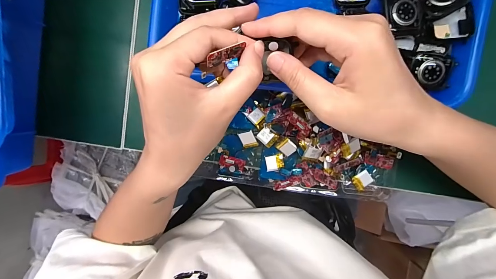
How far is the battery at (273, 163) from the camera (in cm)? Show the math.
Opposite edges: (265, 164), (283, 161)
Physical size ≈ 2.2 cm
Size in pixels = √((283 − 265)² + (164 − 161)²) = 18 px
Focal length ≈ 260 px
Depth = focal length × physical size ÷ size in pixels = 260 × 2.2 ÷ 18 = 31.8 cm
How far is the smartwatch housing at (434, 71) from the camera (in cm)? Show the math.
Opposite edges: (410, 66), (453, 66)
Physical size ≈ 4.3 cm
Size in pixels = 453 − 410 = 43 px
Depth = focal length × physical size ÷ size in pixels = 260 × 4.3 ÷ 43 = 26.0 cm
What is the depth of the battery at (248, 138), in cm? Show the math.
Opposite edges: (244, 132), (251, 147)
Physical size ≈ 1.9 cm
Size in pixels = √((251 − 244)² + (147 − 132)²) = 17 px
Depth = focal length × physical size ÷ size in pixels = 260 × 1.9 ÷ 17 = 29.1 cm
